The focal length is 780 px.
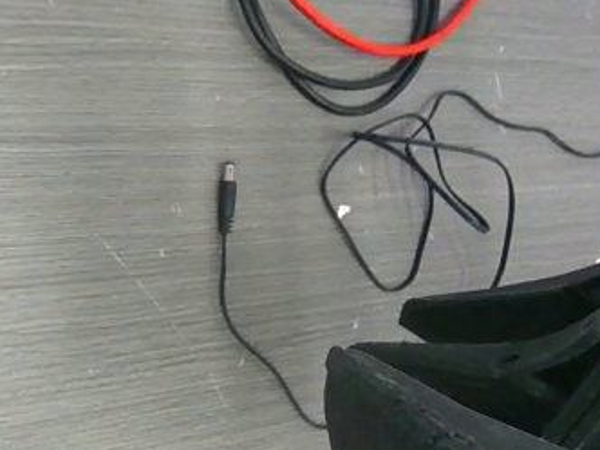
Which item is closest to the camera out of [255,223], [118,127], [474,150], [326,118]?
[118,127]

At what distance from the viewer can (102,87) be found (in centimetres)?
35.8

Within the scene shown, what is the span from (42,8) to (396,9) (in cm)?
22.0

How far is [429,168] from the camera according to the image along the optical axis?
48.9 cm

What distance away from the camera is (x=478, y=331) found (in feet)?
1.121

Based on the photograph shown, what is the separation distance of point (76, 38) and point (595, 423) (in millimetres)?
257

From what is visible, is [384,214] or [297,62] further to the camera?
[384,214]

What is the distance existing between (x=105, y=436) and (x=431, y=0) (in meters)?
0.317

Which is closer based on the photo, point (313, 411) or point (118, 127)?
point (118, 127)

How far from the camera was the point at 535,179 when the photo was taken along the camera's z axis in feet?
1.805

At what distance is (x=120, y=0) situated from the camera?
0.368 meters

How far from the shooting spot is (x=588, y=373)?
0.827 ft

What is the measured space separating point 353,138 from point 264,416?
16.1 cm

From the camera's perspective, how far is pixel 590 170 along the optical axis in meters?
0.586

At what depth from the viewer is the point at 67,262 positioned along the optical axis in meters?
0.340

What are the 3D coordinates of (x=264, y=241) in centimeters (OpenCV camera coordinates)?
(-2.0, 0.8, 41.1)

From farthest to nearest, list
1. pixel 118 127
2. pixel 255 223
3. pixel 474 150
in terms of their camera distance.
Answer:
1. pixel 474 150
2. pixel 255 223
3. pixel 118 127

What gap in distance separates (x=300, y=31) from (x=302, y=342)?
0.546 ft

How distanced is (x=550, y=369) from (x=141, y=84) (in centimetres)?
21.8

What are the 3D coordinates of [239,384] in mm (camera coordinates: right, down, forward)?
(-31, 80, 394)

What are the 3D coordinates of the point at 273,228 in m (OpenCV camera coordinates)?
(-0.015, 0.002, 0.415)

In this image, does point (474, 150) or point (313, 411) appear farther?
point (474, 150)

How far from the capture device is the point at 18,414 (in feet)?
1.051
